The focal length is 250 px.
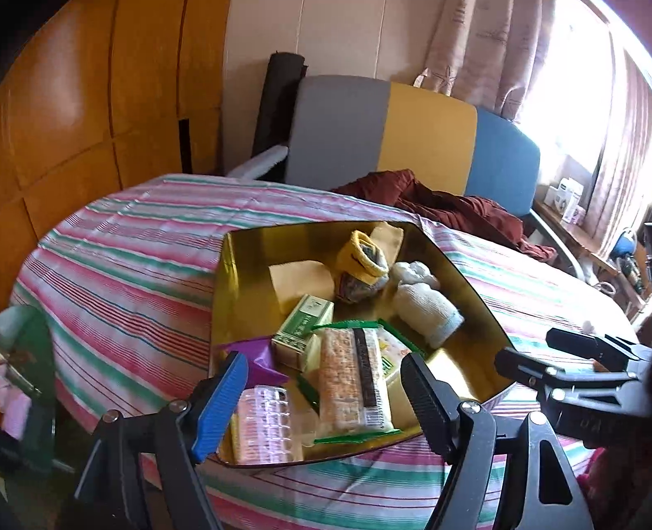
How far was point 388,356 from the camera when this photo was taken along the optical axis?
21.2cm

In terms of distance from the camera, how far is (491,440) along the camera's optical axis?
0.049 m

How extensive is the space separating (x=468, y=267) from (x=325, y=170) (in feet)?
2.529

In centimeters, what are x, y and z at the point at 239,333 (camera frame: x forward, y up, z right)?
(25.0, -7.1, -9.1)

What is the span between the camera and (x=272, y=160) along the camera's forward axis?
0.868m

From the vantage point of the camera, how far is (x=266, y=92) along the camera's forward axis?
956mm

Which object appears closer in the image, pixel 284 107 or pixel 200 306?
pixel 200 306

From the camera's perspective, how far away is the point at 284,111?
38.39 inches

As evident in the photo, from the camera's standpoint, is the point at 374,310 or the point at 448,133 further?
the point at 448,133

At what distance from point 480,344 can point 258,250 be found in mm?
308

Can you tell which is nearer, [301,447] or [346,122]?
[301,447]

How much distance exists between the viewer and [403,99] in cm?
83.2

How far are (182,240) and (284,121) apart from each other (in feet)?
2.836

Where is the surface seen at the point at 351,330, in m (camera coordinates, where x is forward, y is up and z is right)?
(0.209, -0.056, 0.022)

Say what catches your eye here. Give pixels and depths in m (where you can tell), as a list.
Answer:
- purple wrapper (259, 360): 0.189 m
- green box (302, 327): 0.221 m
- rolled yellow sock (362, 261): 0.271 m
- gold tin (226, 286)
- long rice-cracker bar (354, 381): 0.169 m
- clear blister pack (263, 422)

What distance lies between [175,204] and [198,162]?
79.1 cm

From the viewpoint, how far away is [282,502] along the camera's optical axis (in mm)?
125

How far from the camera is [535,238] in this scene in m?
1.119
